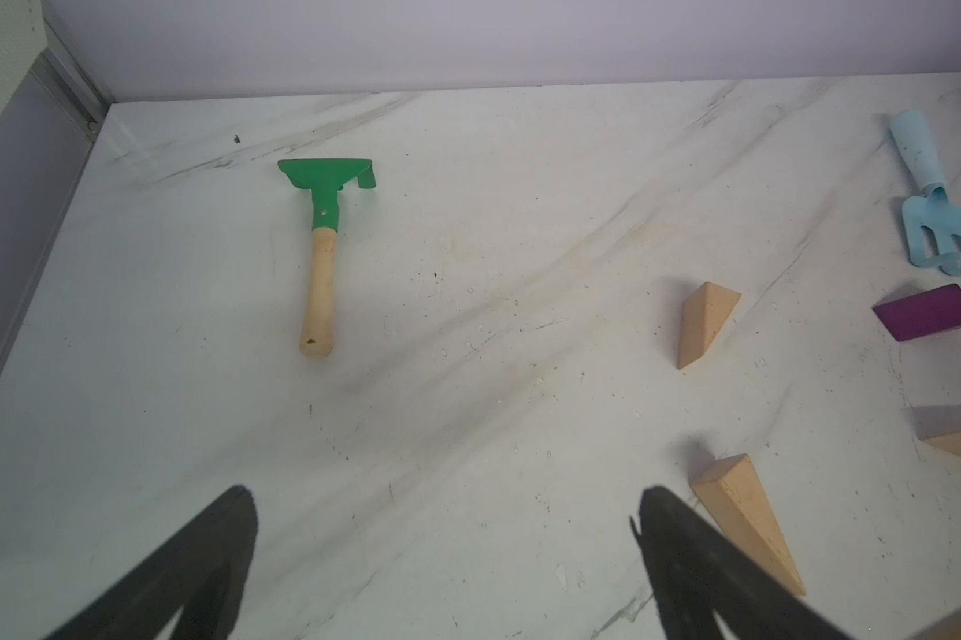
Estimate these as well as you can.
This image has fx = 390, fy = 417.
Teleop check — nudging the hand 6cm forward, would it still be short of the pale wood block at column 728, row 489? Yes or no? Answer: Yes
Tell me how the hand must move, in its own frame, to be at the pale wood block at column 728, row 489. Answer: Right: 15.8cm, then down: 10.8cm, then forward: 8.7cm
